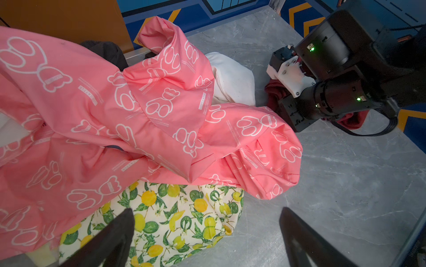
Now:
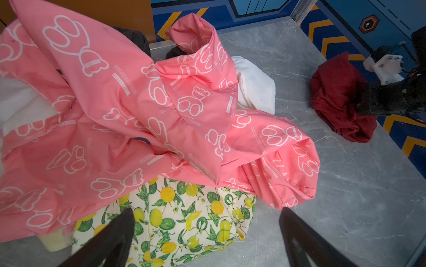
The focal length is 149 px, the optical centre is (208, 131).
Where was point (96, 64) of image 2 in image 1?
[58, 79]
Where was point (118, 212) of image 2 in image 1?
[102, 221]
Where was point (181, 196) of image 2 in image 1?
[163, 198]
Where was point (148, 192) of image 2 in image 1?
[129, 198]
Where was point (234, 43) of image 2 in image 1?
[212, 40]
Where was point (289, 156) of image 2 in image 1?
[271, 145]
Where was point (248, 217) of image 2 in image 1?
[236, 211]
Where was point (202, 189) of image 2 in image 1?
[185, 189]
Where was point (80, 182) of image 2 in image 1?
[57, 196]
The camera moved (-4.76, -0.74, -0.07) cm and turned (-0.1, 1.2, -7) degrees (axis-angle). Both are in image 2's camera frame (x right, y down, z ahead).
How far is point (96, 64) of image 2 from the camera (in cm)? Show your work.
In image 1: (58, 79)
Lens distortion: small, but non-square pixels can throw off triangulation
Depth ≈ 19.2 cm
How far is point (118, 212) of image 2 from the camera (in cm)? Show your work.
In image 1: (102, 221)
Lens distortion: small, but non-square pixels can throw off triangulation
Depth ≈ 23.4 cm
